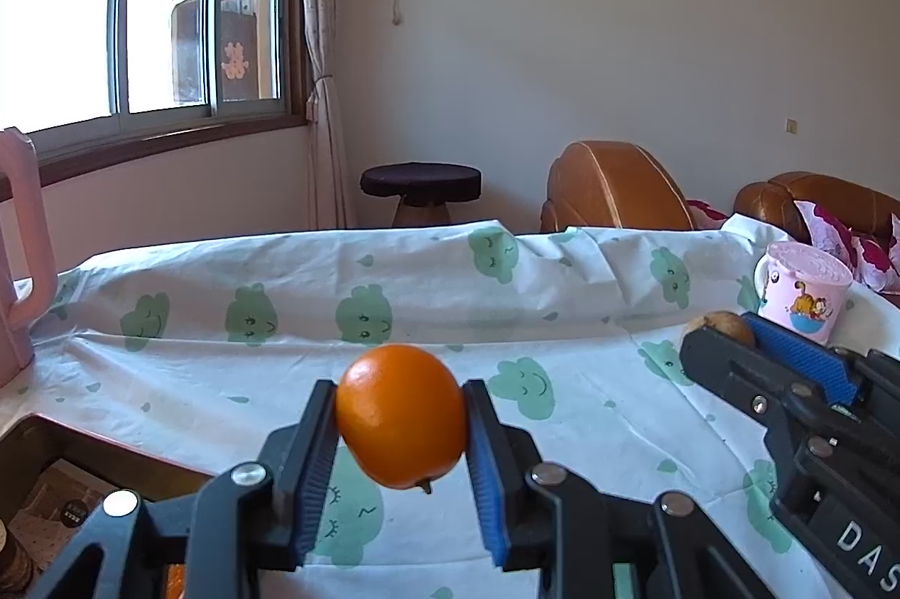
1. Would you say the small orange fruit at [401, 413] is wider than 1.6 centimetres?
Yes.
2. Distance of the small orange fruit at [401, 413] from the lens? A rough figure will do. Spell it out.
Ten centimetres.
